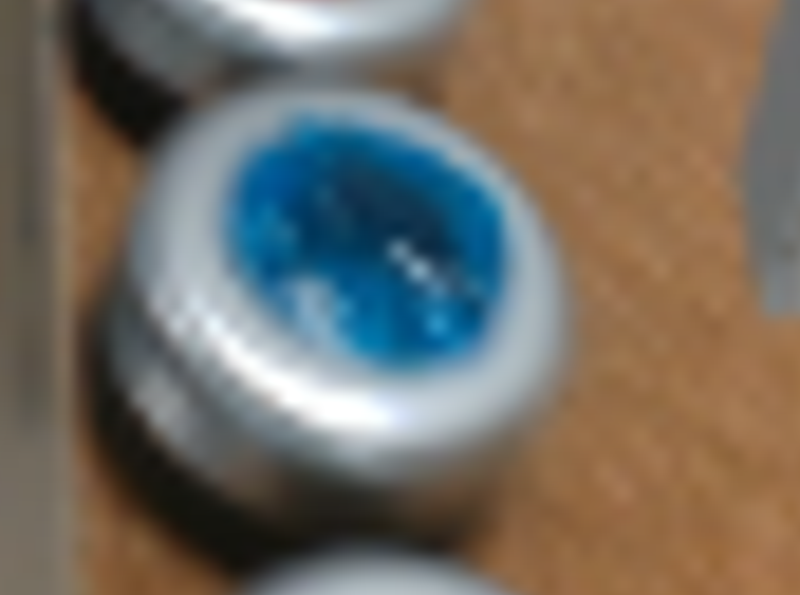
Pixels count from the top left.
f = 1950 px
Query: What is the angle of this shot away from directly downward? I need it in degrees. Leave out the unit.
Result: 40
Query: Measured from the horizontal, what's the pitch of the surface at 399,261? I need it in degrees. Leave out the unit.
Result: 6
